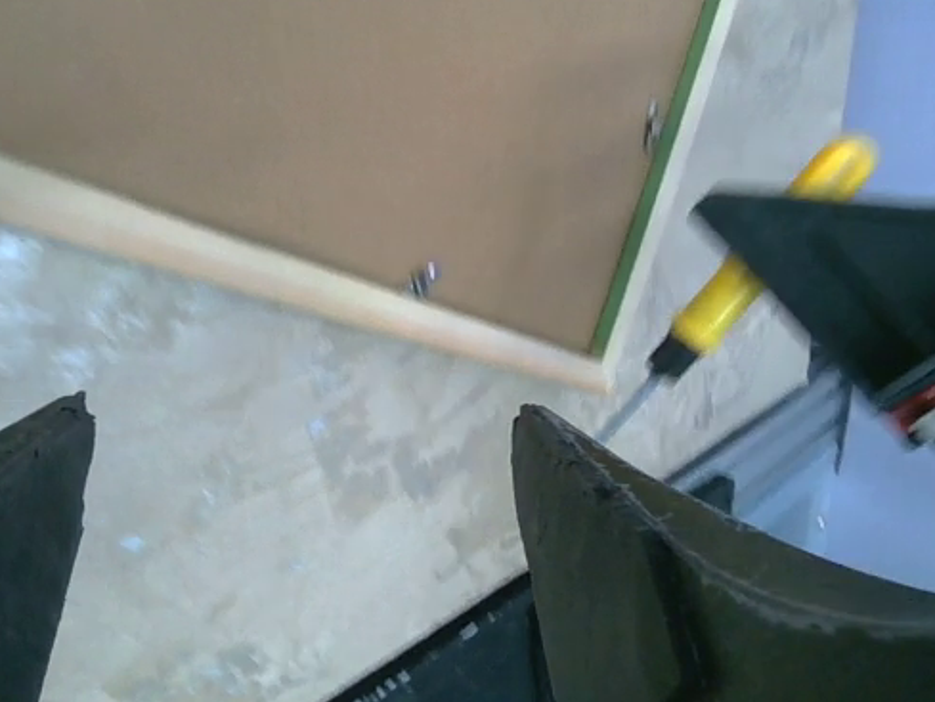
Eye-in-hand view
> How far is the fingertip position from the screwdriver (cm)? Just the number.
20.7
